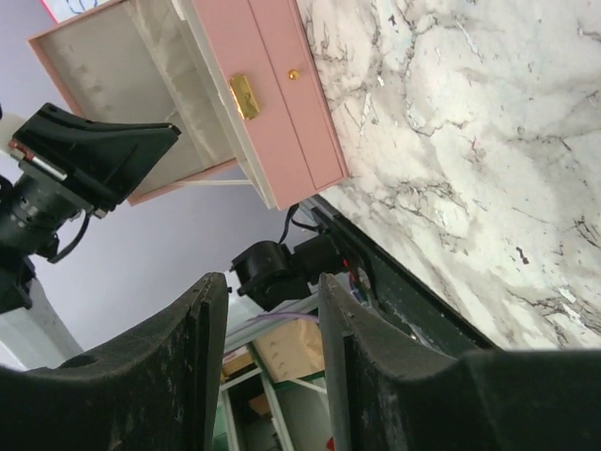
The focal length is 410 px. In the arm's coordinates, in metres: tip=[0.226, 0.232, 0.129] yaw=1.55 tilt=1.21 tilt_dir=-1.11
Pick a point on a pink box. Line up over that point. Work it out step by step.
Pink box: at (149, 60)
Going straight down, the gripper lands at: (541, 162)
Error right in the image ≈ -0.340 m
Error up in the image ≈ -0.272 m, after correcting for the viewing angle (in raw pixels, the point is above the landing spot)
Image right, in the arm's axes = (cos(yaw), sin(yaw)) = (cos(1.55), sin(1.55)) = (0.021, 1.000)
Image up, in the arm's axes = (-sin(yaw), cos(yaw)) = (-1.000, 0.021)
Move = error right × image right + error up × image up = -0.340 × (0.021, 1.000) + (-0.272) × (-1.000, 0.021) = (0.265, -0.346) m
New position = tip + move = (0.226, 0.232) + (0.265, -0.346) = (0.491, -0.114) m
Distance to move = √(0.265² + (-0.346)²) = 0.436 m
Lined up to begin with (within 0.02 m)? 0.436 ≥ 0.02, so no
